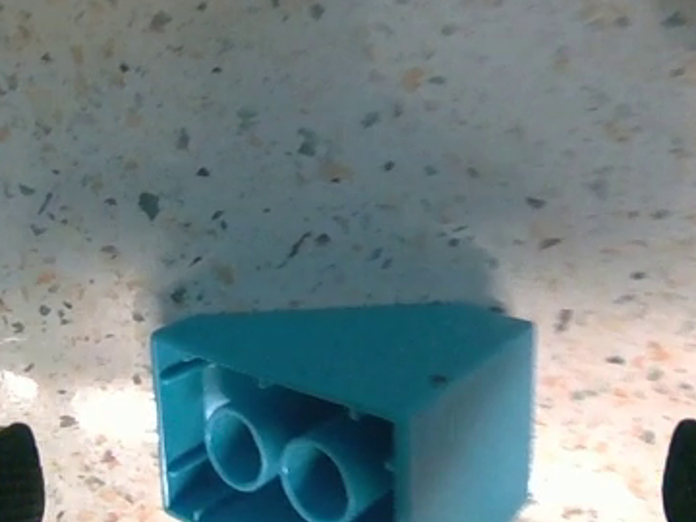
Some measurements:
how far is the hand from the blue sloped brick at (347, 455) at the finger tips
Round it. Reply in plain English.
approx 1 centimetre
